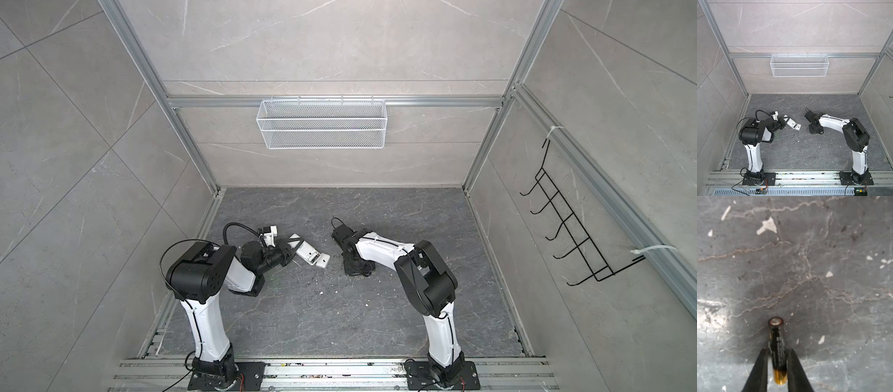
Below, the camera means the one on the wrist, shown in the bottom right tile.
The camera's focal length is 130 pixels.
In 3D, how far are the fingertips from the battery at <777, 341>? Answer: 14mm
